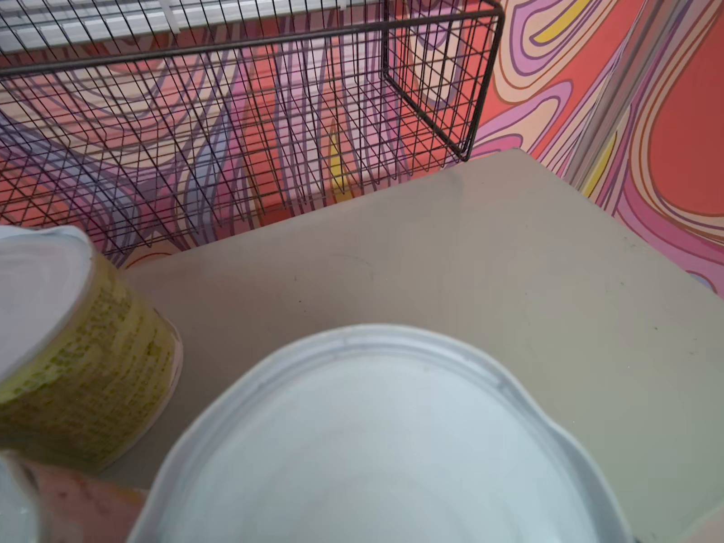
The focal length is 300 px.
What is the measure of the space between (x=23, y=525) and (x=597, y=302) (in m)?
0.214

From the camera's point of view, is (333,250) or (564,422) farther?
(333,250)

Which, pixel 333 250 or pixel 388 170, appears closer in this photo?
pixel 333 250

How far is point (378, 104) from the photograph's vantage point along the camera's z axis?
1.219 feet

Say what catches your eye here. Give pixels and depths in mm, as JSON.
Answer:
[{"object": "yellow-green can", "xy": [61, 358], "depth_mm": 97}, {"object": "capped can", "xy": [385, 446], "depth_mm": 80}]

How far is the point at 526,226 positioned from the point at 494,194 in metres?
0.034

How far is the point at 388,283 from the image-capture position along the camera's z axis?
0.562 feet

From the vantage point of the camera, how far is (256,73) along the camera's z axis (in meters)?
0.308

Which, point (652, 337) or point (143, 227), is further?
point (143, 227)

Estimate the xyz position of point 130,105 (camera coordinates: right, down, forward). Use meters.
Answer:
(-0.213, -0.144, 0.289)

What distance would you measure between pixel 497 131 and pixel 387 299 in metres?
0.419

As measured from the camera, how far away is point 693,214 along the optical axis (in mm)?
432

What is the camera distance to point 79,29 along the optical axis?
0.212 m

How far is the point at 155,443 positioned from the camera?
13.2 centimetres

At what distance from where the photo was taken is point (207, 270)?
187 mm

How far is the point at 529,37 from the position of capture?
0.377 meters

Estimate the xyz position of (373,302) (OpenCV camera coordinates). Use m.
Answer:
(0.007, 0.016, 0.164)

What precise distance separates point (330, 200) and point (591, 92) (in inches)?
17.80
